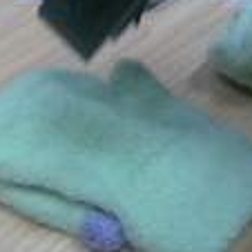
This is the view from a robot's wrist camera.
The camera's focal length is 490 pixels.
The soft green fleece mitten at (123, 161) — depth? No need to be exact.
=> 166 mm
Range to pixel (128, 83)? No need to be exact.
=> 200 mm
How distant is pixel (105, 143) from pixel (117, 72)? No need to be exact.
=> 45 mm
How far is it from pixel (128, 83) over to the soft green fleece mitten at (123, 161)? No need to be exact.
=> 45 mm
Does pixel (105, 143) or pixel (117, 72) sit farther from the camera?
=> pixel (117, 72)
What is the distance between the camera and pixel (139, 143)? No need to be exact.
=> 169 mm
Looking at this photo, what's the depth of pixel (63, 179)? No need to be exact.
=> 166 mm
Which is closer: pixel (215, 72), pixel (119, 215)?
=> pixel (119, 215)
